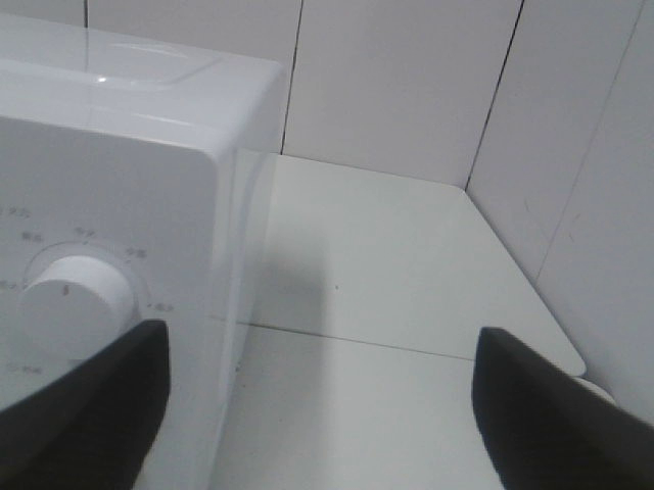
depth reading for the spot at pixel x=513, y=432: 10 centimetres
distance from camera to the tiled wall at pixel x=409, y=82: 91 centimetres
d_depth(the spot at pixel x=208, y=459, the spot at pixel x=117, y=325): 13 centimetres
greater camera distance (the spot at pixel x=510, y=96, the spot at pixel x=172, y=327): the spot at pixel x=510, y=96
